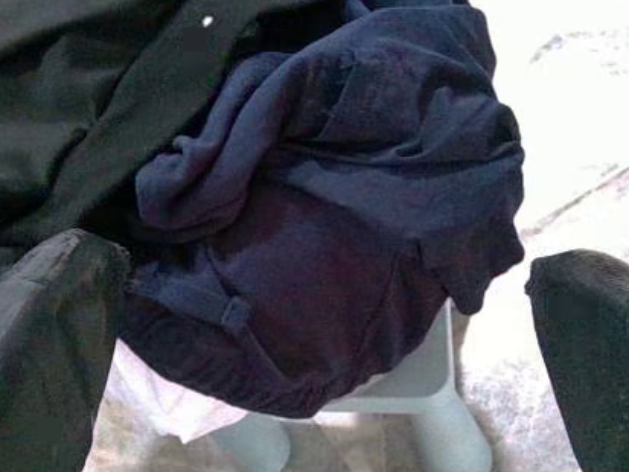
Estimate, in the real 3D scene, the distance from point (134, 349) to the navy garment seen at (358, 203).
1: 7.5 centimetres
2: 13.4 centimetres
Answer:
2
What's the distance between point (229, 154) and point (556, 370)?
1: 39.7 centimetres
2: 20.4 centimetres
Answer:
2
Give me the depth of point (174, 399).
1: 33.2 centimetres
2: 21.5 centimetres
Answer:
1
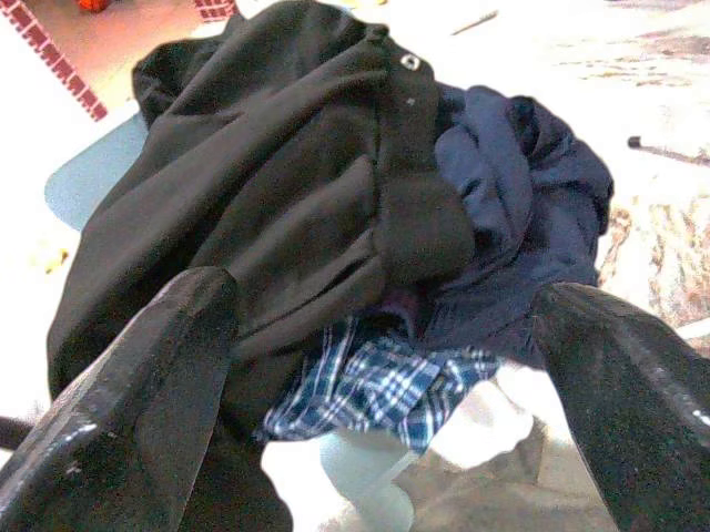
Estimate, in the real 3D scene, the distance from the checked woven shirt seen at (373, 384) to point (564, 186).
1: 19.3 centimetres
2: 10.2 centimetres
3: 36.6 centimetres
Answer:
1
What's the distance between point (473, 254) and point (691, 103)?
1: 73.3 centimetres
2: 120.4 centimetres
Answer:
2
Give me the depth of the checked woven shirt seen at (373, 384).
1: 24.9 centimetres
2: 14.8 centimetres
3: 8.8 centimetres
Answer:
1
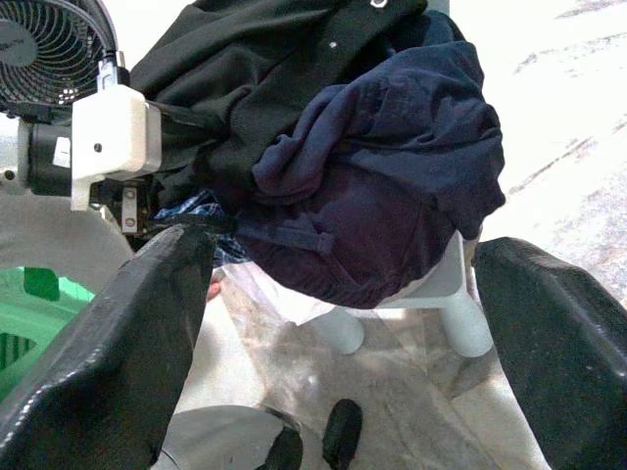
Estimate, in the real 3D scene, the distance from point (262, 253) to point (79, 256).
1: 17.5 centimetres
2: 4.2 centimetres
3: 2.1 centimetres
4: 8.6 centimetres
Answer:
1
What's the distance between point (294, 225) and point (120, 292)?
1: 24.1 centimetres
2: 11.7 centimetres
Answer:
1
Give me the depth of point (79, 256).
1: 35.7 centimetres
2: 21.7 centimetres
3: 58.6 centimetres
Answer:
1
